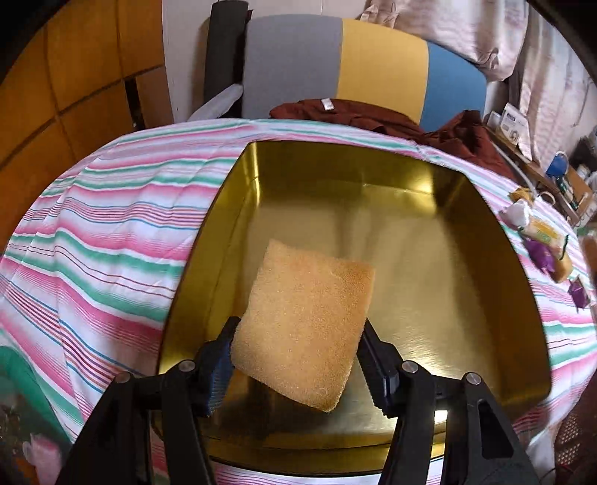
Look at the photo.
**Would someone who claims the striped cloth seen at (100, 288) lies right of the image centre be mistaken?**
yes

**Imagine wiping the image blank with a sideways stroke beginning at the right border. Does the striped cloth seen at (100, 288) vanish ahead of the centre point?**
no

